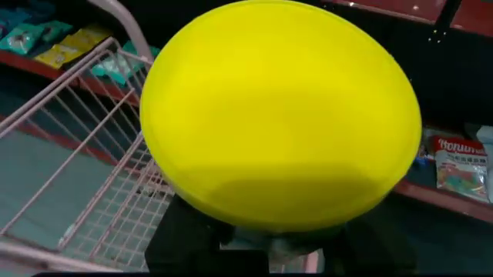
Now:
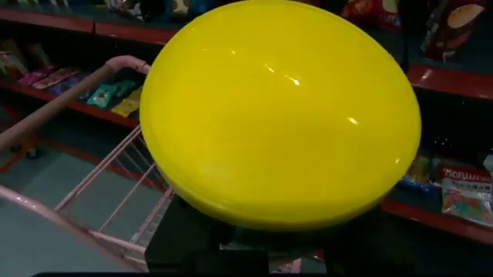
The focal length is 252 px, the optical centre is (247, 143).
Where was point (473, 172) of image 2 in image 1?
[468, 144]
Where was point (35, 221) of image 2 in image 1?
out of view
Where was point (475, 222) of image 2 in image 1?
[468, 197]
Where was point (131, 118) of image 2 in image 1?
[65, 70]
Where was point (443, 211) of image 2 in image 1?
[438, 186]
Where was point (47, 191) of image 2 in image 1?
out of view
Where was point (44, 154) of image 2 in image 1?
out of view
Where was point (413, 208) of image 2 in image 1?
[408, 183]
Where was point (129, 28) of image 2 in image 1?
out of view
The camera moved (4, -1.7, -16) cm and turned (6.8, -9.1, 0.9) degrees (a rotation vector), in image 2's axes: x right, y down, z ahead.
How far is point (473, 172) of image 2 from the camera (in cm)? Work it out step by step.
In image 1: (468, 144)
Lens distortion: small
Without the rotation = (468, 144) rotated by (-6.8, 9.1, -0.9) degrees = (554, 173)
Parallax in x = 554 - 473 = 81 px
Pixels from centre = 554 - 247 = 307 px
Depth = (focal length * move right - pixels from centre * move ahead) / parallax = (252 * 4 - 307 * (-16)) / 81 = (1008 - (-4912)) / 81 = 5920 / 81 = 73.1 cm
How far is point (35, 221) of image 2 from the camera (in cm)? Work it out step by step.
In image 1: out of view, so can't triangulate
Estimated depth ~ 131.1 cm
